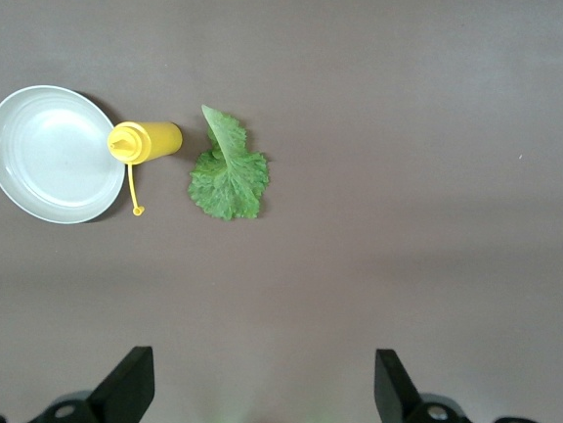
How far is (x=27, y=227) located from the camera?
1.999 feet

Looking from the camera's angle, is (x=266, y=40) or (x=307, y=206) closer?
(x=266, y=40)

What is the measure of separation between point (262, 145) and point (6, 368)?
1.984ft

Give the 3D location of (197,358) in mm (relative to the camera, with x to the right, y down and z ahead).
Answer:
(-146, 257, 656)

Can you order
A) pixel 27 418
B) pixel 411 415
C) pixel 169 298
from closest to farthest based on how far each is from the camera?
pixel 411 415 → pixel 169 298 → pixel 27 418

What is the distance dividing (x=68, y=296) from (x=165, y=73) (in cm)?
39.8

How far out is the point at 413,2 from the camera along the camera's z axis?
509mm

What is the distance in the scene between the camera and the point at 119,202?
1.948ft

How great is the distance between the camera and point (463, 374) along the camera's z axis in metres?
0.644

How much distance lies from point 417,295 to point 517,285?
0.536ft

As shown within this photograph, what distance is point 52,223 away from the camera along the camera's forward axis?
60.7cm

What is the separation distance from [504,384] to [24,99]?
0.894 metres

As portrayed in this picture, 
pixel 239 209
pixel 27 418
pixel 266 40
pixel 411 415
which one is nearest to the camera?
pixel 411 415

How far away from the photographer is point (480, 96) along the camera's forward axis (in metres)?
0.534

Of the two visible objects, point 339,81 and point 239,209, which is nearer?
point 339,81

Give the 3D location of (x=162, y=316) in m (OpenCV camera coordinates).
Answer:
(-0.200, 0.178, 0.639)

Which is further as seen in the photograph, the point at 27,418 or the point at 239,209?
the point at 27,418

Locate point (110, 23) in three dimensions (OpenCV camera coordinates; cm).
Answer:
(-23.5, -25.9, 53.1)

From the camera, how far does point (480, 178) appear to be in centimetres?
56.2

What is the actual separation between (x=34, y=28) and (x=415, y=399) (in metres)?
0.651

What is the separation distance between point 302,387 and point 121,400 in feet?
1.978

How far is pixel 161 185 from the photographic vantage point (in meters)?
0.585

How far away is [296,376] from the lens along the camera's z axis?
0.658 metres
